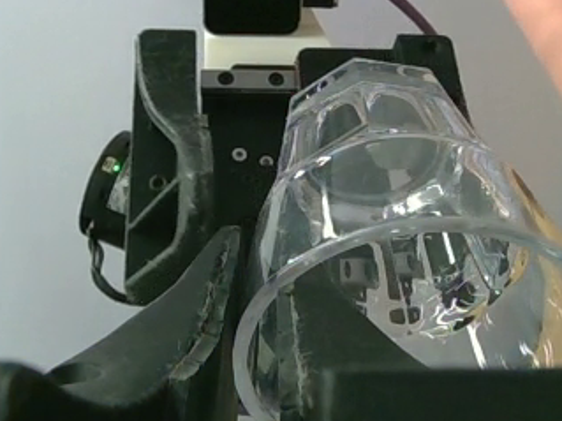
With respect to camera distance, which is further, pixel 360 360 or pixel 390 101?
pixel 390 101

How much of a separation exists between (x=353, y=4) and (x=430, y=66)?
0.64 m

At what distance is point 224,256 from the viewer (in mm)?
124

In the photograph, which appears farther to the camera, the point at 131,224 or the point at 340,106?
the point at 131,224

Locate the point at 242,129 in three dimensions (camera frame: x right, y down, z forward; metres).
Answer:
(-0.015, -0.032, 0.268)

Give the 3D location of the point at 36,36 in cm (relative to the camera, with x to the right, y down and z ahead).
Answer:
(-29.5, -21.1, 82.6)

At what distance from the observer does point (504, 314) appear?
0.14 metres

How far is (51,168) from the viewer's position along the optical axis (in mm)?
840

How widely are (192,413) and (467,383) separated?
37mm

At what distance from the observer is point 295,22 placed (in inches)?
11.51

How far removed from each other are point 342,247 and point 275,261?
1.2 cm

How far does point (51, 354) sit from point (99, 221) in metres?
0.59

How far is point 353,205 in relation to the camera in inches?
4.87

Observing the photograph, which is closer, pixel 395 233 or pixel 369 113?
pixel 395 233

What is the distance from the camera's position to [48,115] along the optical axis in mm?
836

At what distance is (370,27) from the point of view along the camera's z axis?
2.803 ft

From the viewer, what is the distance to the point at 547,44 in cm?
43.4

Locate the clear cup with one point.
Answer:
[416, 236]
